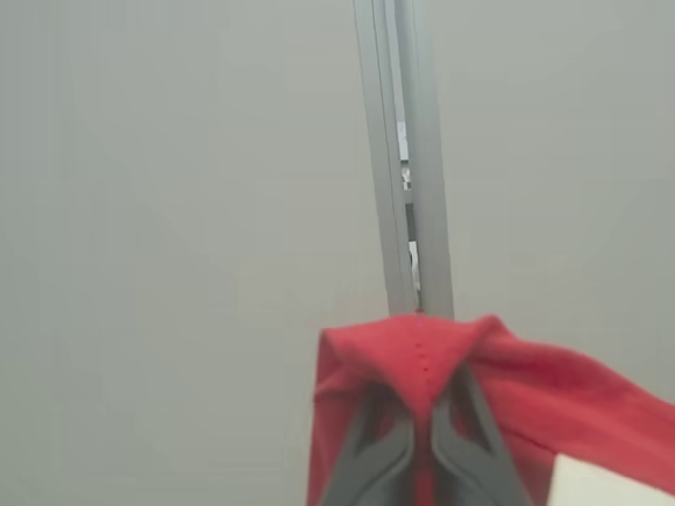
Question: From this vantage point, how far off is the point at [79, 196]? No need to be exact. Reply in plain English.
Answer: The camera is 60 cm from the point at [79, 196].

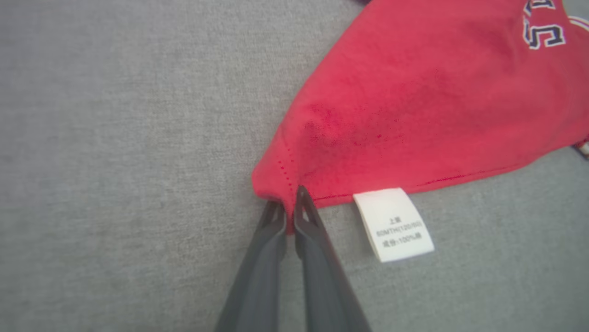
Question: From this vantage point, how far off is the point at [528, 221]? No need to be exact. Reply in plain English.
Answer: The camera is 14 cm from the point at [528, 221].

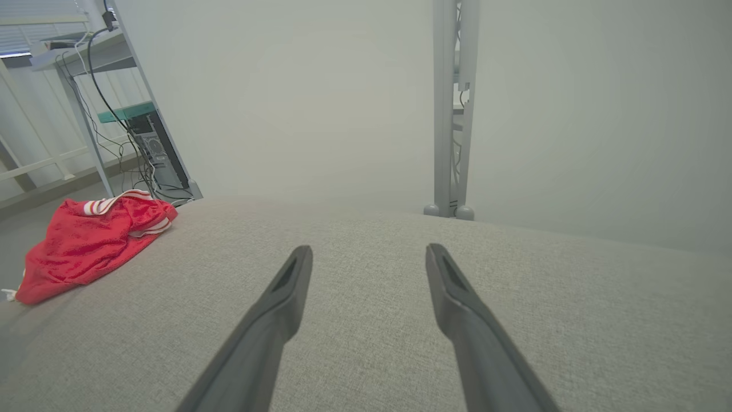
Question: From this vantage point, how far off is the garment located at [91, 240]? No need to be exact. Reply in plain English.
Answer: The camera is 38 cm from the garment located at [91, 240].

